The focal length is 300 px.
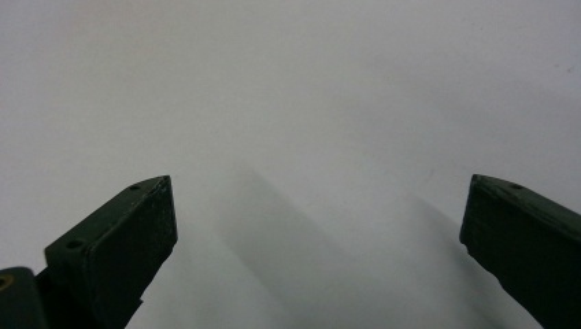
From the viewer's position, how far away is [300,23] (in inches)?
6.53

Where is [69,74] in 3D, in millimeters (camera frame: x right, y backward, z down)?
(-129, -173, -52)

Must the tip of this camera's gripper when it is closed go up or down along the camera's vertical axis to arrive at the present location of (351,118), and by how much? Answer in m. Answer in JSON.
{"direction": "up", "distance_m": 0.027}

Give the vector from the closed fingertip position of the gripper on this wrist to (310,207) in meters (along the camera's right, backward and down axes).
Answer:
(-0.001, -0.006, 0.011)

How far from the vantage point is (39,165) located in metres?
0.145

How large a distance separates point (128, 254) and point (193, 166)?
0.070 meters

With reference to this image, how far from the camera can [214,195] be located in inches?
4.96

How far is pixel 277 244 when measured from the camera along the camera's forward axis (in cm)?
11.3

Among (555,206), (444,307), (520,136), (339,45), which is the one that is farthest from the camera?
(339,45)

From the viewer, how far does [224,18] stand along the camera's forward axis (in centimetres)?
17.7

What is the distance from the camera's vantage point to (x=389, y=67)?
0.473ft

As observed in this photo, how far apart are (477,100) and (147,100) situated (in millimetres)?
159

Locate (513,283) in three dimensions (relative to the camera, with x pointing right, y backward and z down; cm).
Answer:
(5.3, -7.0, 2.8)

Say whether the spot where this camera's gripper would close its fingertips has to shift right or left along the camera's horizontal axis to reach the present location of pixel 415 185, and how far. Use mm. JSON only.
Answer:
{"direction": "right", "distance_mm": 41}

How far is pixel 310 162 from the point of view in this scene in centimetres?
12.7

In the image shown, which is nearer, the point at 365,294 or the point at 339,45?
the point at 365,294

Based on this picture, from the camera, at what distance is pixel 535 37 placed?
14.1 cm

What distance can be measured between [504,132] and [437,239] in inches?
2.18

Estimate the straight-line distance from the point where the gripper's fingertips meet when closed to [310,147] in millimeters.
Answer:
23

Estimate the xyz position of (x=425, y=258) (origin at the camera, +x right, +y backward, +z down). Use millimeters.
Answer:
(48, -105, 33)

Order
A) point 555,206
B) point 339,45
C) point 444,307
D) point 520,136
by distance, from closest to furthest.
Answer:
point 555,206 < point 444,307 < point 520,136 < point 339,45

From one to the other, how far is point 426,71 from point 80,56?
197 mm

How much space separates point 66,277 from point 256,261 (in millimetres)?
65

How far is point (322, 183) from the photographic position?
0.122 meters

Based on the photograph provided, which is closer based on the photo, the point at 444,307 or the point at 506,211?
the point at 506,211

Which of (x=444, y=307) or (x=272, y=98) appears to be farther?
(x=272, y=98)

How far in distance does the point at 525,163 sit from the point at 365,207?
0.212 feet
